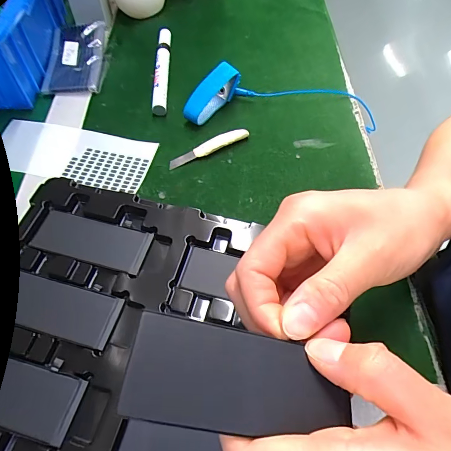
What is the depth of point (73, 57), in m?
0.382
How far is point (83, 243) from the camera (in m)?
0.274
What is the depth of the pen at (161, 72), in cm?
39.0
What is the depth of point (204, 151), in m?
0.329
